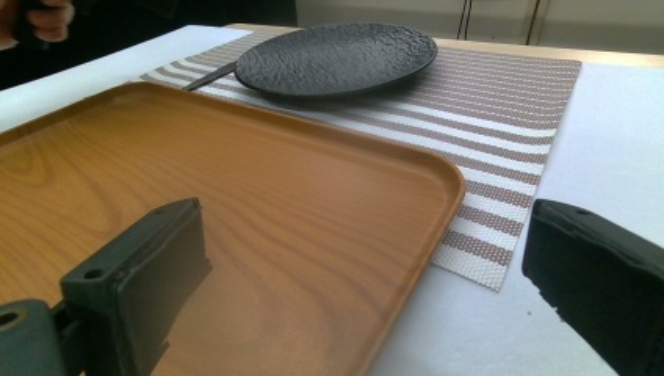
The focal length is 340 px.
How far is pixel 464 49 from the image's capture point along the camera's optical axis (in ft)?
1.252

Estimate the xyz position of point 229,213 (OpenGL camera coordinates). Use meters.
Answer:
(-0.061, -0.016, -0.205)

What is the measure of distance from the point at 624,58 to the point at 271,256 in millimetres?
386

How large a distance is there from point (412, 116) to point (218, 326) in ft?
0.686

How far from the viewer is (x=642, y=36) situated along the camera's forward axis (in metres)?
0.955

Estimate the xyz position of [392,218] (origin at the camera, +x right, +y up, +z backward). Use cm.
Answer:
(3.4, -1.7, -18.9)

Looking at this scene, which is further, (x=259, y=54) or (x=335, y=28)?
(x=335, y=28)

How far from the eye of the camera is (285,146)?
0.256 meters

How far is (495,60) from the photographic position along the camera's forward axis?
352 mm

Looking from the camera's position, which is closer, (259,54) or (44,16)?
(44,16)

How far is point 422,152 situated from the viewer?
0.709 feet

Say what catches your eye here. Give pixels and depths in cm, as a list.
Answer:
- bare wooden tray [237, 179]: 23.0 cm
- round dark textured plate [337, 58]: 37.2 cm

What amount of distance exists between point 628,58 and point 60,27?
535 millimetres

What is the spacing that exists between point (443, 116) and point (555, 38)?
1.098 meters

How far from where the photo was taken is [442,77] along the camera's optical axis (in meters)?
0.328

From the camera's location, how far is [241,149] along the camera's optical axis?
0.849ft

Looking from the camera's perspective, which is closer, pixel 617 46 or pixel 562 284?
pixel 562 284

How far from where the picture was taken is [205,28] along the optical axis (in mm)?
582
